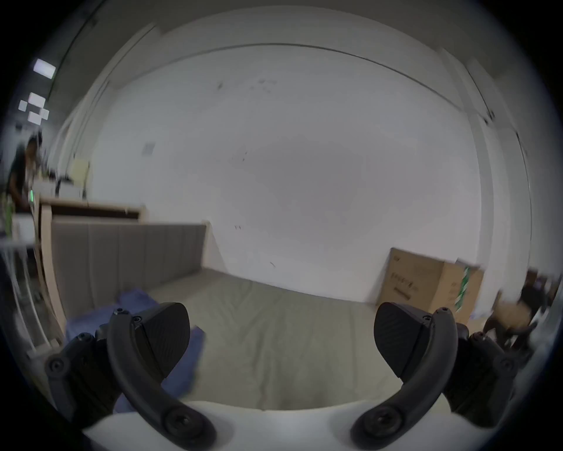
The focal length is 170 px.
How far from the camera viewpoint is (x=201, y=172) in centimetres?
138.8

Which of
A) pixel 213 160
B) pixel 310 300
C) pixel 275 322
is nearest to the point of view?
pixel 275 322

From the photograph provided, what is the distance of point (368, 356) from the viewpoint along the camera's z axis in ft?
1.63

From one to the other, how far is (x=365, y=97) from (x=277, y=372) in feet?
6.79

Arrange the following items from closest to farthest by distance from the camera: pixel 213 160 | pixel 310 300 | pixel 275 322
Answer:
pixel 275 322
pixel 310 300
pixel 213 160

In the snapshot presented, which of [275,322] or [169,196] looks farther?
[169,196]

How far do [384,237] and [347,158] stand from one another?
0.68 m

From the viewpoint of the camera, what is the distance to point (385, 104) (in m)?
1.13

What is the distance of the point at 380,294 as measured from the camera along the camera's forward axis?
1157mm

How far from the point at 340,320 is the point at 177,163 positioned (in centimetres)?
195.0

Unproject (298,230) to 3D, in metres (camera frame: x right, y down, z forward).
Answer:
(0.124, 0.035, 1.251)

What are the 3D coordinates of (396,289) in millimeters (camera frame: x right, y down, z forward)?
(912, 505, 1066)

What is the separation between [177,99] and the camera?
146.1 cm

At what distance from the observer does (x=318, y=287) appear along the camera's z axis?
47.95 inches

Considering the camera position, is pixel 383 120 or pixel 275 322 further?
pixel 383 120

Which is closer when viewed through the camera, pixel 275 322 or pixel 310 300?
pixel 275 322

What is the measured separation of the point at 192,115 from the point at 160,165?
2.147 ft

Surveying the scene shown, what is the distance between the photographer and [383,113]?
1140 millimetres

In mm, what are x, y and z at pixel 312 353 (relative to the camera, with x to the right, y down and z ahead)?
(121, 508, 537)

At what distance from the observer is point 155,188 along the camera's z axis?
57.55 inches

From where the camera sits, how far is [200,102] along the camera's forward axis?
1.42 m

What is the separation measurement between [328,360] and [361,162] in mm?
1317

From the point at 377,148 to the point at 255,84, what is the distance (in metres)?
1.39
